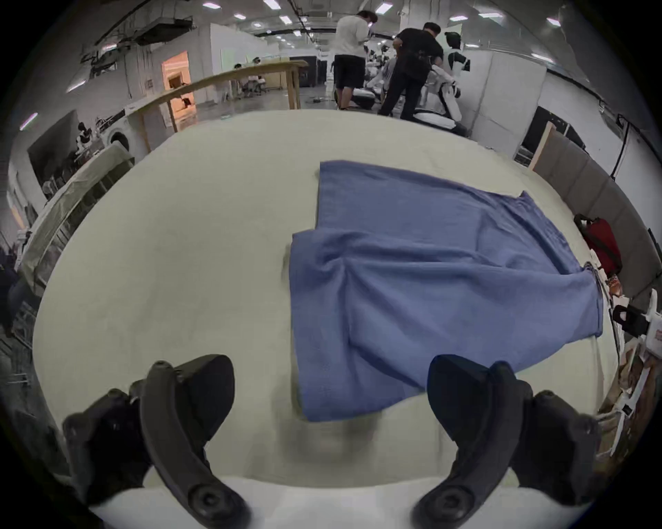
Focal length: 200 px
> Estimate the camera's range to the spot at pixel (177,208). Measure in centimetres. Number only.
24.3
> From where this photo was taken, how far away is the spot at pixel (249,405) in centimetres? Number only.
11.1
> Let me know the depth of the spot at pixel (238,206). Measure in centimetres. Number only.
24.1
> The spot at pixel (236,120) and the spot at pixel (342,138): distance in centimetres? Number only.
52.7
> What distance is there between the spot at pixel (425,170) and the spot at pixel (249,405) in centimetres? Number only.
44.6
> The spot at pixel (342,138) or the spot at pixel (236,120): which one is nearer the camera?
spot at pixel (342,138)
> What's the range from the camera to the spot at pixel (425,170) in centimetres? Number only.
33.6
